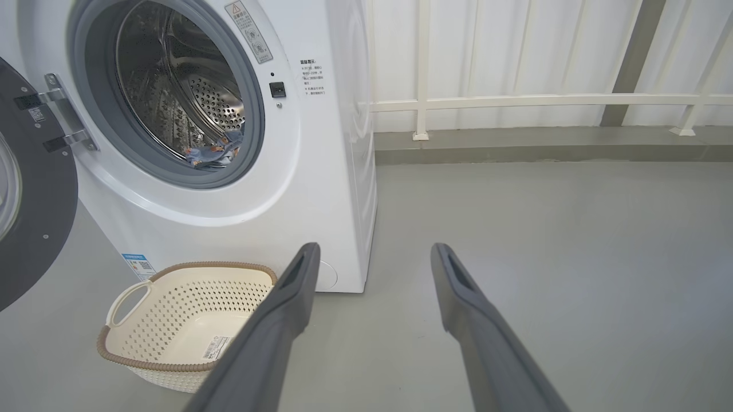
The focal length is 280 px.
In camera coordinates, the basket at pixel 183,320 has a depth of 24.0 inches.
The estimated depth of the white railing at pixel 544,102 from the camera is 42.9 inches.
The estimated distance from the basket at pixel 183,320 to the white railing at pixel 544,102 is 53.7 inches.
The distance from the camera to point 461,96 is 45.2 inches.
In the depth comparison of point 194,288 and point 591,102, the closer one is point 194,288.
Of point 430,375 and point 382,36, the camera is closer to point 430,375.
